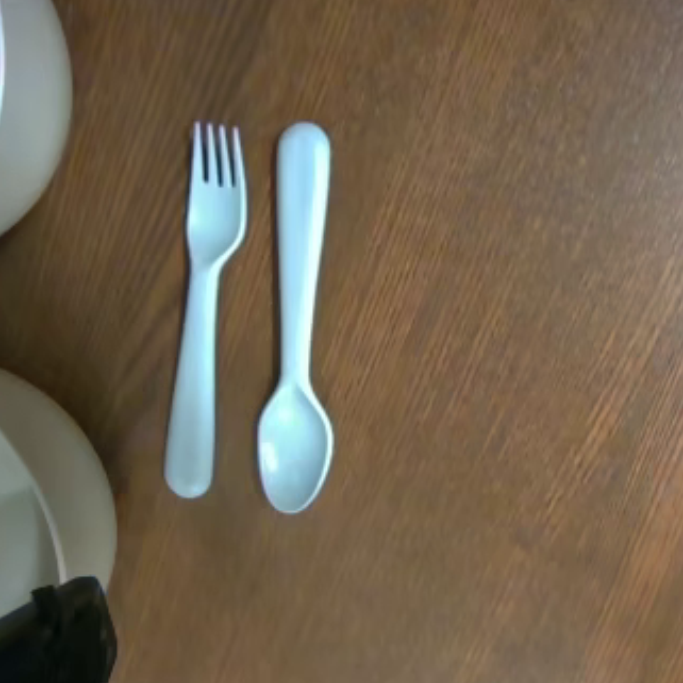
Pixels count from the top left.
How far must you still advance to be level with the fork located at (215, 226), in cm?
21.3 cm

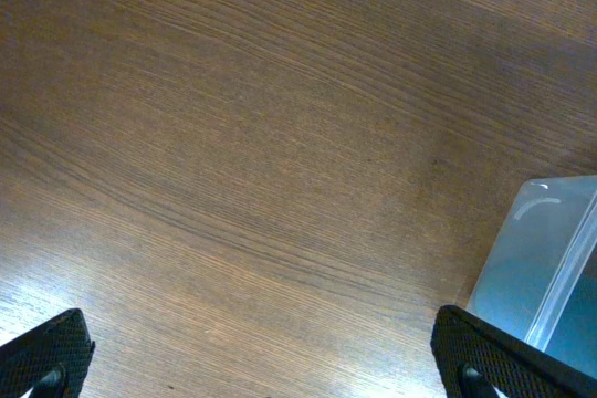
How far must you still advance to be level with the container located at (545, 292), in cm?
9.3 cm

